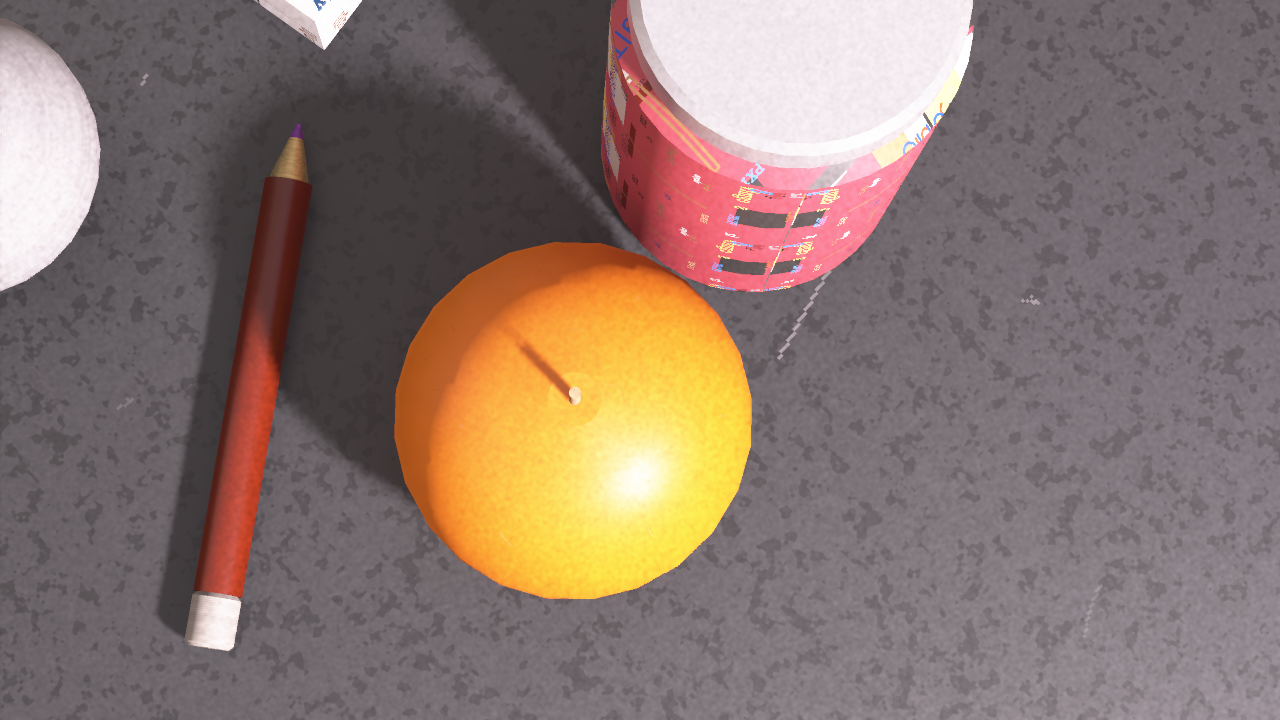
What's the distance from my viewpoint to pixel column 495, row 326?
59.6 cm
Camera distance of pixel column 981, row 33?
68.0 cm
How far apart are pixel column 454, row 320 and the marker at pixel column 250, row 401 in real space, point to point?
7.1 cm
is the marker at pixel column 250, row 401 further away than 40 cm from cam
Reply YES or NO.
YES
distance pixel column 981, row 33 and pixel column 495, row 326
16.0 cm
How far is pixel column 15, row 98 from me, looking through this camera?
60.9 cm
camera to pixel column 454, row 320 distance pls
60.4 cm
